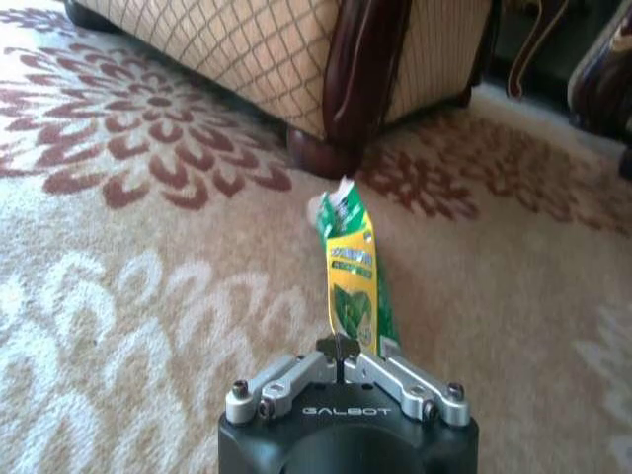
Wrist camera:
depth of the surface at (325,291)
Answer:
Around 0.291 m
depth of the surface at (186,368)
Answer:
Around 0.212 m
depth of the surface at (585,366)
Answer:
Around 0.291 m
